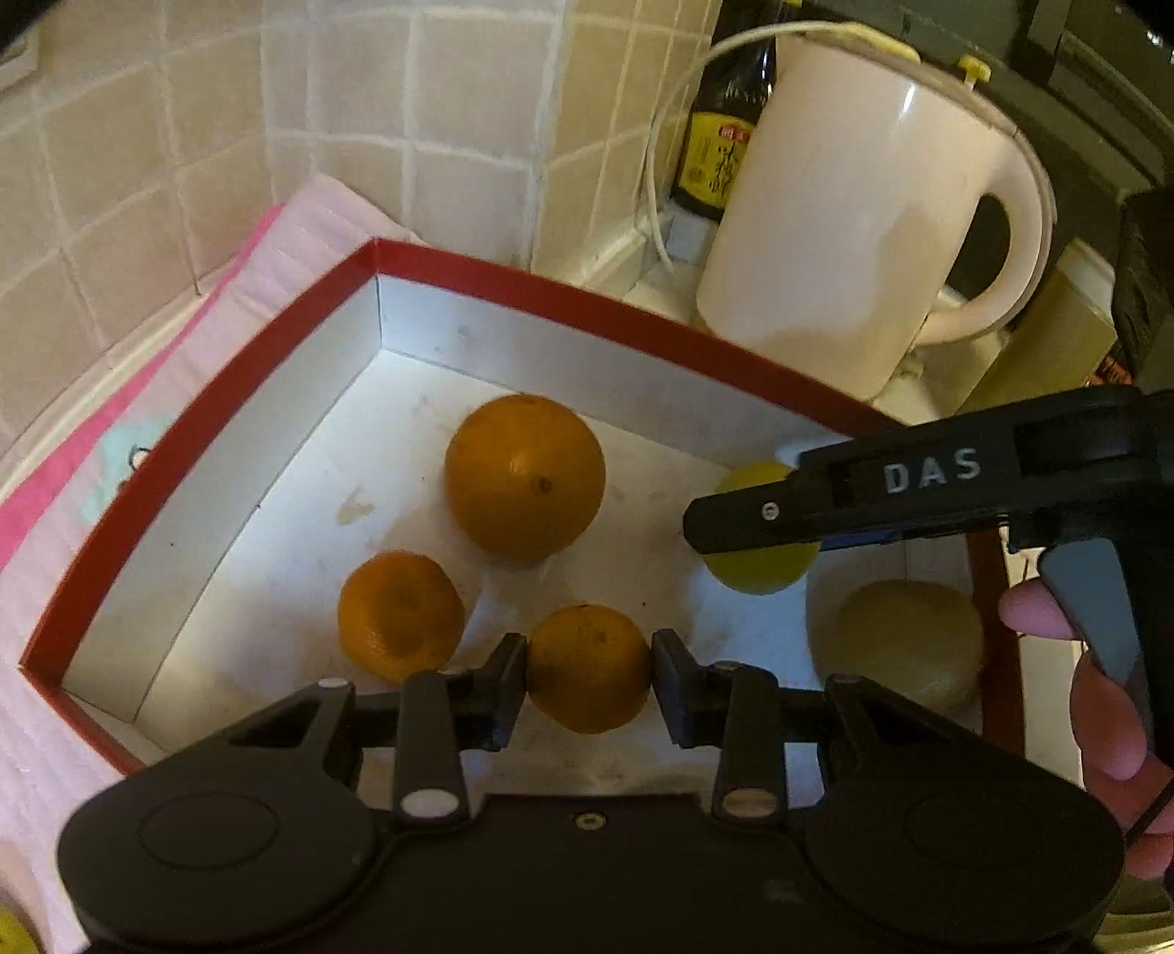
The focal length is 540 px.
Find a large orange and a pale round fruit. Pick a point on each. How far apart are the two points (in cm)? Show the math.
Large orange: pixel (523, 465), depth ≈ 16.9 cm
Pale round fruit: pixel (907, 634), depth ≈ 17.3 cm
Difference in the image plane ≈ 15.1 cm
Depth difference = 17.3 − 16.9 = 0.4 cm
Distance = √(difference in the image plane² + depth difference²) = √(15.1² + 0.4²) = 15.1 cm
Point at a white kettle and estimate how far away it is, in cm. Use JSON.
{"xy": [870, 164], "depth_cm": 22.3}
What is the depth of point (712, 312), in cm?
35.6
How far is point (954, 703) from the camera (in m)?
0.16
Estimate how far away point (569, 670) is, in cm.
12.4
